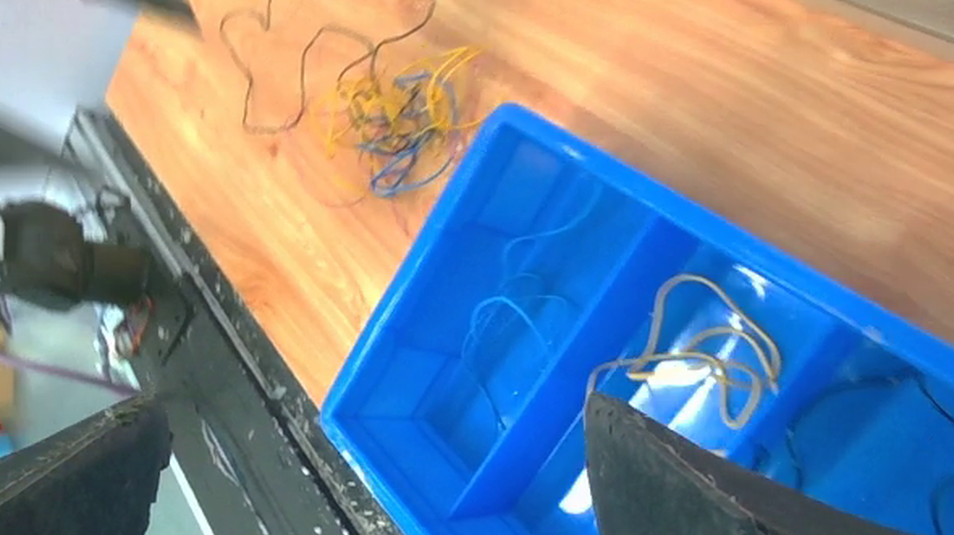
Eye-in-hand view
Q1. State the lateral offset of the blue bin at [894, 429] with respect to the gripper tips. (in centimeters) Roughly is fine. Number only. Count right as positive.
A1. 21

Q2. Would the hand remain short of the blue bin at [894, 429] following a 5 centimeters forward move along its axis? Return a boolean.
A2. True

